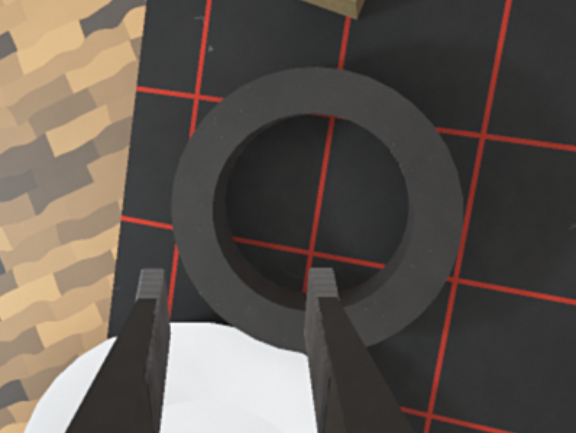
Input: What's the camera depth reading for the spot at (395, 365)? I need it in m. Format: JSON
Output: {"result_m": 0.258}
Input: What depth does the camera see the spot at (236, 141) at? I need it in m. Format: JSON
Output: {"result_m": 0.227}
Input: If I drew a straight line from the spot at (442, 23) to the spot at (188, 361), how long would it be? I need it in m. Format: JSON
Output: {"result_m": 0.172}
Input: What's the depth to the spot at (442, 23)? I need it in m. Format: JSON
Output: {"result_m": 0.235}
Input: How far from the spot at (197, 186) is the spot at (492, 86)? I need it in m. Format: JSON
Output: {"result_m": 0.121}
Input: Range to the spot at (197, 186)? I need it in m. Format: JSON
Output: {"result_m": 0.231}
